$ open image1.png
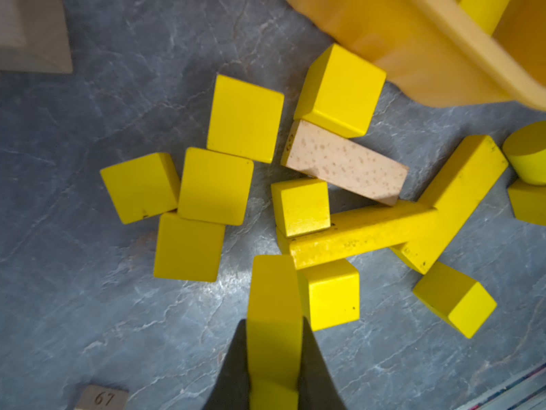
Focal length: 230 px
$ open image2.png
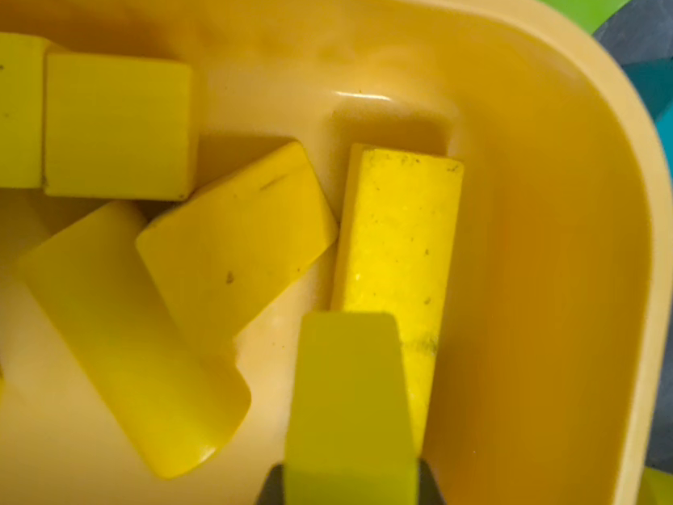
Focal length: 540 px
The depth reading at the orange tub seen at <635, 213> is 0.103 m.
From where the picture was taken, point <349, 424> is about 0.075 m away.
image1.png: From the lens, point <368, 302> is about 0.174 m away.
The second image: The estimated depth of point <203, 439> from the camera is 0.139 m.
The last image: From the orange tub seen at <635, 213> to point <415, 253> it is 0.057 m.
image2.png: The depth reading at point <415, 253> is 0.147 m.
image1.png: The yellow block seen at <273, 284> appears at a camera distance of 0.079 m.
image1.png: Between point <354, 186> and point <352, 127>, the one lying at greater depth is point <354, 186>.
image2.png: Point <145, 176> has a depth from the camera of 0.119 m.
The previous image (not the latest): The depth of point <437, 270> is 0.174 m.
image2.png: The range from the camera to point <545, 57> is 0.095 m.
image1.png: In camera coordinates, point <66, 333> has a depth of 0.130 m.
